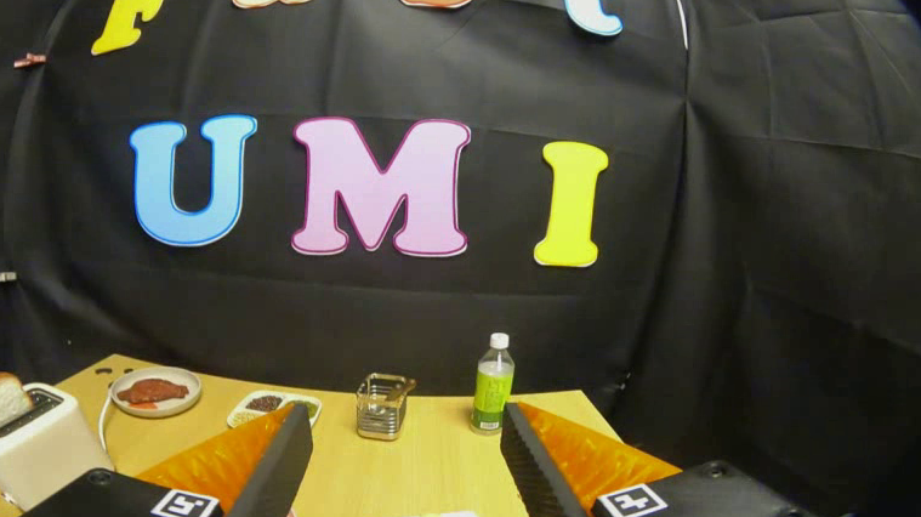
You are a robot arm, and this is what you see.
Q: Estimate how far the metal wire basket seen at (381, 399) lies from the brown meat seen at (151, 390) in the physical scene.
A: 19.4 inches
